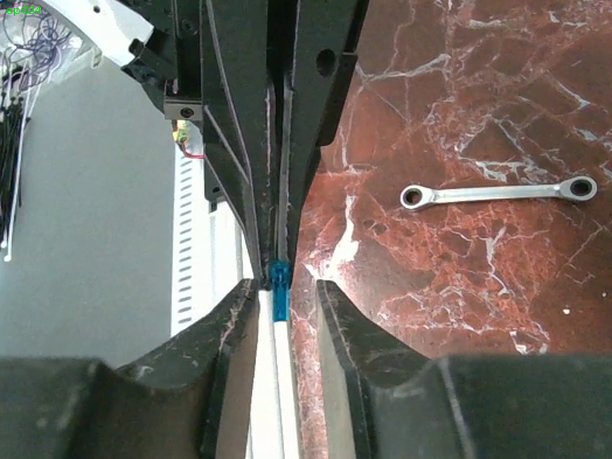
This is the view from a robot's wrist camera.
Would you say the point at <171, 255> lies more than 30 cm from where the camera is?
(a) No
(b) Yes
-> b
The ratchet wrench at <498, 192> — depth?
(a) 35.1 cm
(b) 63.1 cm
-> a
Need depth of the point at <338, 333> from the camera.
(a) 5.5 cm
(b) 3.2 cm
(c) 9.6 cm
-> c
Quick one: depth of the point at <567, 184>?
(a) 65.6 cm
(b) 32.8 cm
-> b
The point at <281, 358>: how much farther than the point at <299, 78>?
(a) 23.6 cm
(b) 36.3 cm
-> a
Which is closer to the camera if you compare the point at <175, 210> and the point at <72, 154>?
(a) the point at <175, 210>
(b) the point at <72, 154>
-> a
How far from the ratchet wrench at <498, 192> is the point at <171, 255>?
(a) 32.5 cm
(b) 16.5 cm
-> a
